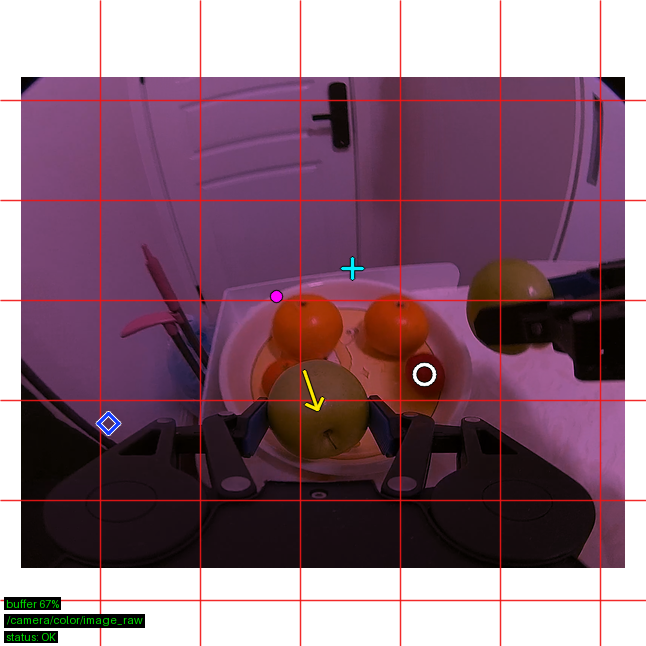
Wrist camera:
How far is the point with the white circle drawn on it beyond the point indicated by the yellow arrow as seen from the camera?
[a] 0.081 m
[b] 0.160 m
[a]
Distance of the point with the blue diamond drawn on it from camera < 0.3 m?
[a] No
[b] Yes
[a]
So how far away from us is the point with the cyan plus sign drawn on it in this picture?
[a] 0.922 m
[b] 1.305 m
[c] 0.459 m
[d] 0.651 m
[b]
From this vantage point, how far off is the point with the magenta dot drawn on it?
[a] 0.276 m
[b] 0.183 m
[a]
